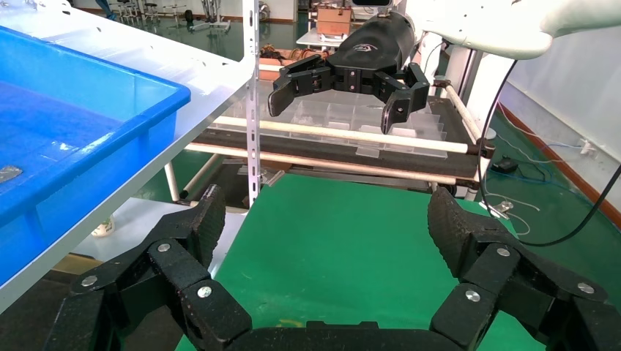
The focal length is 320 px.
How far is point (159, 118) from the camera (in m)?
0.326
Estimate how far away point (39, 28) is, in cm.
47.4
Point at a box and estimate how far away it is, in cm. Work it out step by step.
Pixel: (332, 17)
Opposite edges: (317, 21), (350, 22)
Apparent size = √((350 − 317)² + (22 − 21)²) = 33 px
Actual size ≈ 32.1 cm
Depth = focal length × actual size ÷ apparent size = 320 × 32.1 ÷ 33 = 311.3 cm
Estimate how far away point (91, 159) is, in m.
0.246
